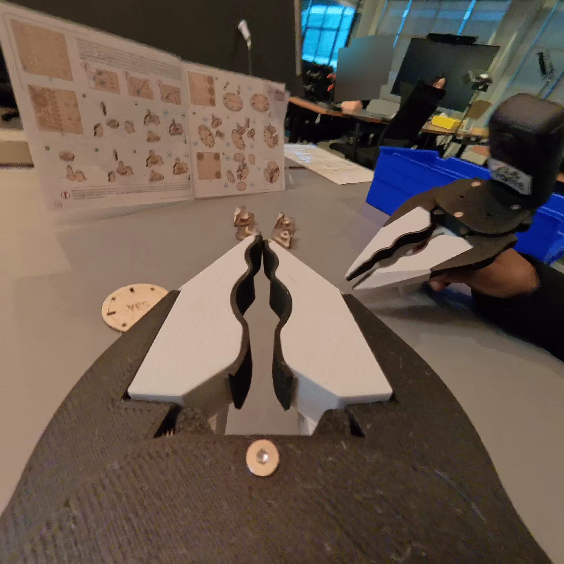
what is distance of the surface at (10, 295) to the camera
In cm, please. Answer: It's roughly 19.9 cm from the lens.
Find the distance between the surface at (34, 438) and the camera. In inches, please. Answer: About 5.5 in from the camera.
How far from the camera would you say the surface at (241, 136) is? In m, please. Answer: It's 0.417 m away.
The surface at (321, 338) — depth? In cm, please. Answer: That's 8.0 cm.
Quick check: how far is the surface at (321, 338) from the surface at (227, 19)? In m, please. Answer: That's roughly 0.496 m.
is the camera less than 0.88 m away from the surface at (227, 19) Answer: yep
